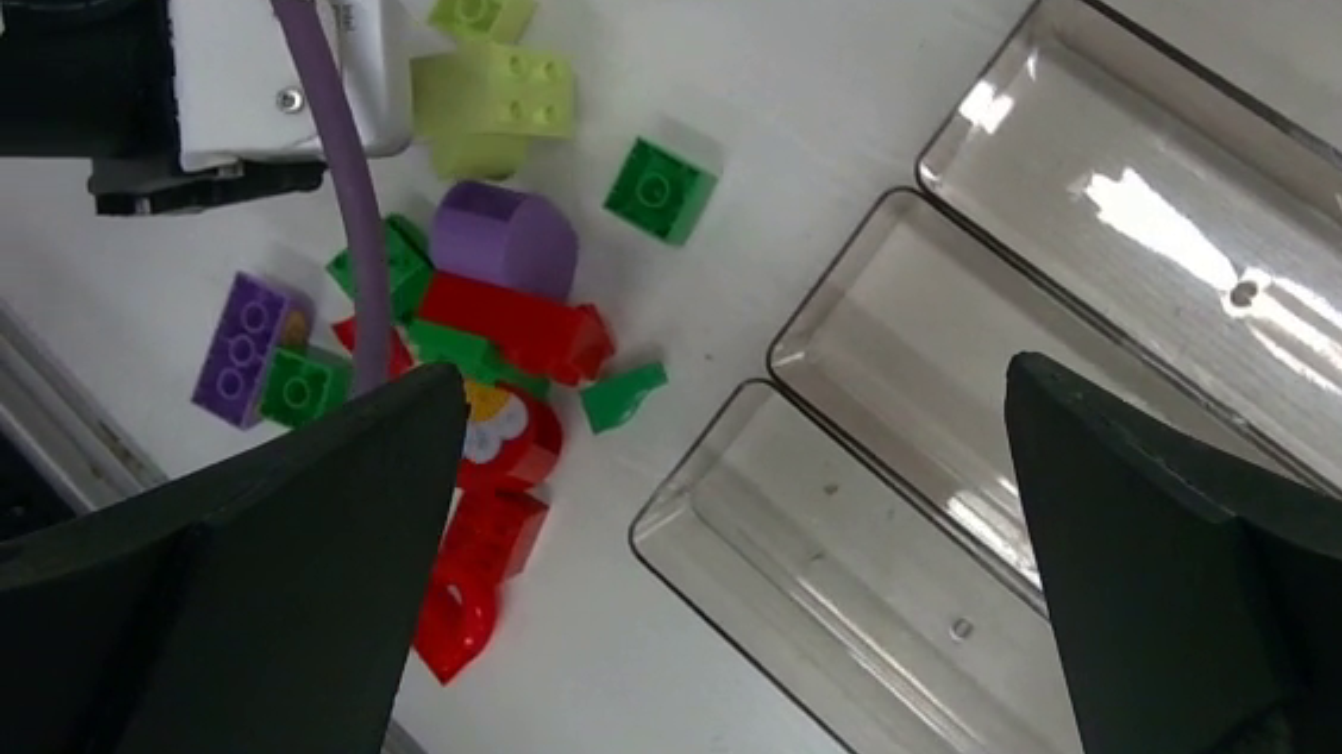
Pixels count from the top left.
I'm wondering whether the purple round lego at (x=493, y=236) is less wide than 7 centimeters.
Yes
Can the hand, opened 2 centimeters, get around the green brick at (x=657, y=196)?
No
For my depth test, please say which of the lime-green studded brick at (x=479, y=5) and the purple round lego at (x=493, y=236) is the farther object.
The lime-green studded brick
